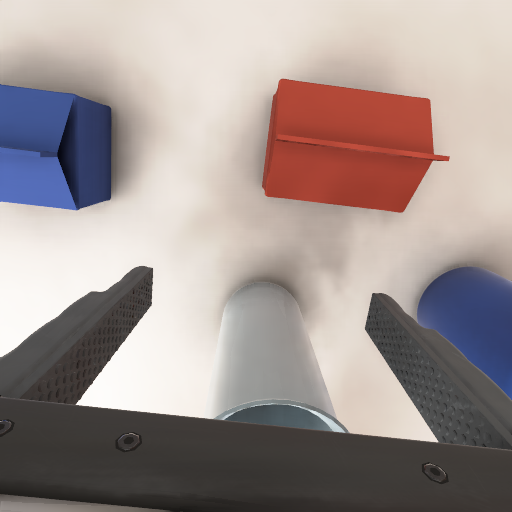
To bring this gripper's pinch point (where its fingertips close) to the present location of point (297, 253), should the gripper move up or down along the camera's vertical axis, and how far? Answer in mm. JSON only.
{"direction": "up", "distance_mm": 27}

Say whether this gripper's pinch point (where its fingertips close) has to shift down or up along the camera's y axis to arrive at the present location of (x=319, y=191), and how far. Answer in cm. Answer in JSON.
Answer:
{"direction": "up", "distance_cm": 6.0}

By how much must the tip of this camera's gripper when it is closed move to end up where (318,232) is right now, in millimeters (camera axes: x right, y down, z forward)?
(41, -42, 39)

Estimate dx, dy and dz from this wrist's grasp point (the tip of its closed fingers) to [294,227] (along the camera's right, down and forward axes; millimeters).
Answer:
(24, -46, 38)

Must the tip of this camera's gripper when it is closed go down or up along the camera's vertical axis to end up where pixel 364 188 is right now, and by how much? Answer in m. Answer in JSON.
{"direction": "up", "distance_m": 0.061}

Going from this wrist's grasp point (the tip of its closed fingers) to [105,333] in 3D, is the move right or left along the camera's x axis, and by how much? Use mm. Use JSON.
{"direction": "left", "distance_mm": 63}

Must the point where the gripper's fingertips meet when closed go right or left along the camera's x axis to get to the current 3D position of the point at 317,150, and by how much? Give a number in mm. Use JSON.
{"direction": "right", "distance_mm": 27}

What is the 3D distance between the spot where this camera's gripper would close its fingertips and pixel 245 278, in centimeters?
5.0

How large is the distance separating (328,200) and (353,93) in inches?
2.15

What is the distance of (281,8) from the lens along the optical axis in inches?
8.17

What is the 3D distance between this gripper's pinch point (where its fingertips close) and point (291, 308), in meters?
0.026

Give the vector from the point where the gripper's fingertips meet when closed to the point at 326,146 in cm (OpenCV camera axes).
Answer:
(3.0, -7.6, -4.5)

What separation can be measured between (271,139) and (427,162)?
79 mm

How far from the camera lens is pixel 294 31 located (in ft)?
0.692

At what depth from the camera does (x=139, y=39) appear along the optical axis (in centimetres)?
21.1

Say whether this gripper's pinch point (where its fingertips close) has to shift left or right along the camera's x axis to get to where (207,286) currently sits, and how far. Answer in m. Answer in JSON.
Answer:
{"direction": "left", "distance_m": 0.039}

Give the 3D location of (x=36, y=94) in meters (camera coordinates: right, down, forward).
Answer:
(-0.110, -0.081, 0.174)

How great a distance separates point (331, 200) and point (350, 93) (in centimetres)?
5.4

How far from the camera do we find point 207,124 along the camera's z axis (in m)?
0.225

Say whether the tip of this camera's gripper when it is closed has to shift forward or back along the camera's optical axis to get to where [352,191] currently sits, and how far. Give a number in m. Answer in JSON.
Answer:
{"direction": "back", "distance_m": 0.021}
